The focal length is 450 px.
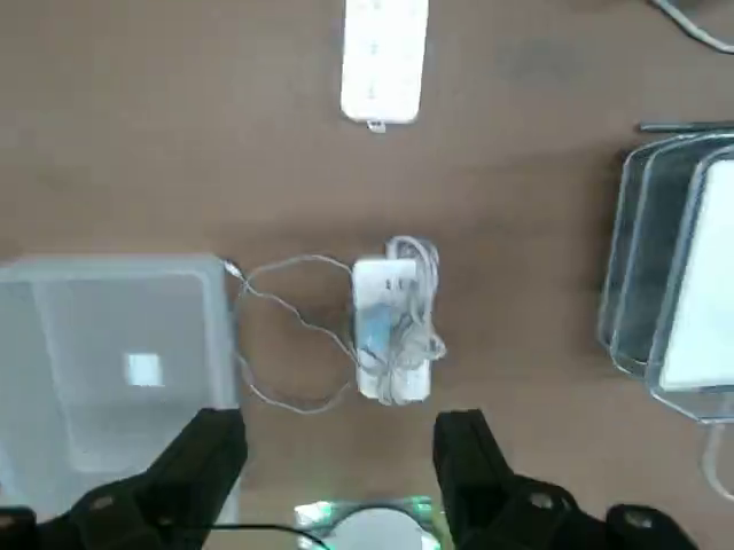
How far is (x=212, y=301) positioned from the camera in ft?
1.48

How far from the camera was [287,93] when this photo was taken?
47.0 centimetres

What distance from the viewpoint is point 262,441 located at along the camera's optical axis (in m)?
0.60

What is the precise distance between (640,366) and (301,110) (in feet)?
1.47

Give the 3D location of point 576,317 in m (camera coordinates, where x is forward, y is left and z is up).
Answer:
(0.590, -0.275, -0.051)

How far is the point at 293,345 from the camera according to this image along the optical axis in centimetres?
56.3

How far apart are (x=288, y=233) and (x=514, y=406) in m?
0.40

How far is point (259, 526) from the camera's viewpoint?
646mm

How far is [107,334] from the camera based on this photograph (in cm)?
53.2

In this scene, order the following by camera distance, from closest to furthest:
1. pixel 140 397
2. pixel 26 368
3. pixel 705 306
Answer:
pixel 705 306 → pixel 26 368 → pixel 140 397

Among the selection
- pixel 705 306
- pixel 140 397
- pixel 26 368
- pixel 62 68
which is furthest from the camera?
pixel 140 397

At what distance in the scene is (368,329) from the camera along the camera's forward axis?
511mm

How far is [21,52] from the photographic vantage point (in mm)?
436

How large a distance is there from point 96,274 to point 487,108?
441mm

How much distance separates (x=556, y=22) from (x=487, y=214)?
0.711 feet

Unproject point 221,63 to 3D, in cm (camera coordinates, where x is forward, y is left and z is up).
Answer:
(45.5, 15.4, 22.4)

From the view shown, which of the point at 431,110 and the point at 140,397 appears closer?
the point at 431,110

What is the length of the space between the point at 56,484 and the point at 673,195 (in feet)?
2.52

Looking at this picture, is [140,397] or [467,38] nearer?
[467,38]

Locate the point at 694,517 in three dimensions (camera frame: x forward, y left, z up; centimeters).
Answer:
(73.0, -53.6, -39.4)

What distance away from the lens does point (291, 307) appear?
54.6cm

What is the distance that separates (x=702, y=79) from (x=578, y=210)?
0.20 m
